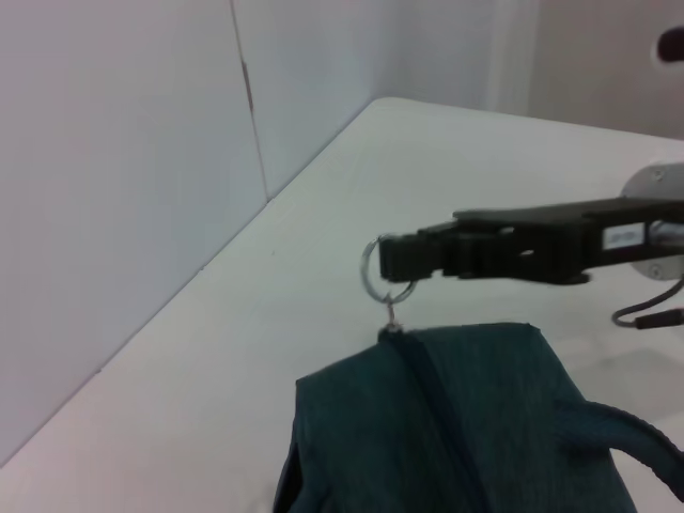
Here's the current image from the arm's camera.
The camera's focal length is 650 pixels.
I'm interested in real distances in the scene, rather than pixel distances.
distance from the spot at (x=136, y=463) to the spot at (x=86, y=264): 0.139 metres.
dist the spot at (x=99, y=49) to the spot at (x=578, y=293): 0.392 metres.
further back: the spot at (x=219, y=230) or the spot at (x=45, y=212): The spot at (x=219, y=230).
the spot at (x=45, y=212) to the spot at (x=219, y=230) straight line: 0.189 metres.
depth of the spot at (x=578, y=293): 0.522 metres.
